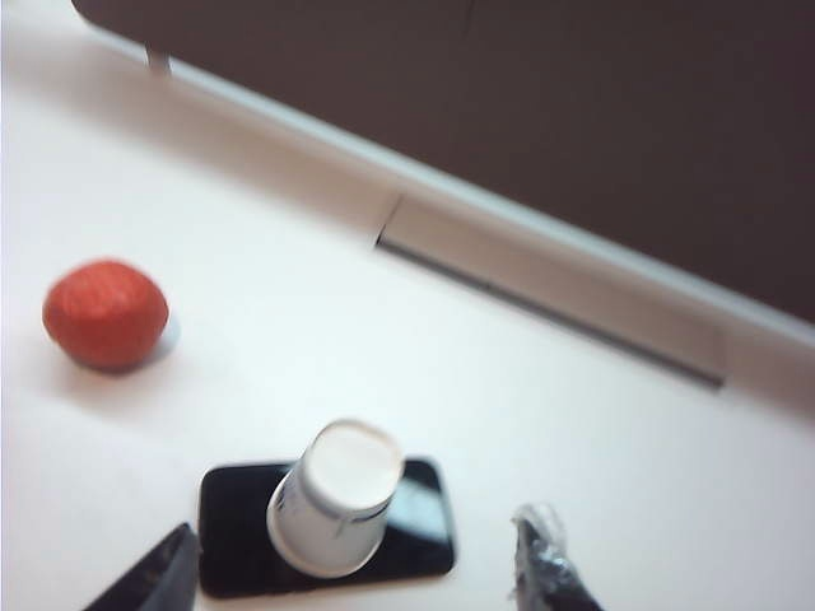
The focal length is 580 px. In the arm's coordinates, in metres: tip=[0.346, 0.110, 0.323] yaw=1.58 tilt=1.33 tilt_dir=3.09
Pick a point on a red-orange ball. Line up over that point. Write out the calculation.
Red-orange ball: pixel (106, 312)
Spot straight below the gripper: below the image
Offset right in the image ≈ -0.142 m
Offset up in the image ≈ 0.209 m
Image right, in the arm's axes = (cos(yaw), sin(yaw)) = (cos(1.58), sin(1.58)) = (-0.009, 1.000)
Image up, in the arm's axes = (-sin(yaw), cos(yaw)) = (-1.000, -0.009)
Move = offset right × image right + offset up × image up = -0.142 × (-0.009, 1.000) + 0.209 × (-1.000, -0.009) = (-0.208, -0.144) m
Goal = tip + move = (0.346, 0.110) + (-0.208, -0.144) = (0.138, -0.034) m
Length of the move = √((-0.208)² + (-0.144)²) = 0.253 m
Lined up before the move (within 0.02 m)? 0.253 ≥ 0.02, so no
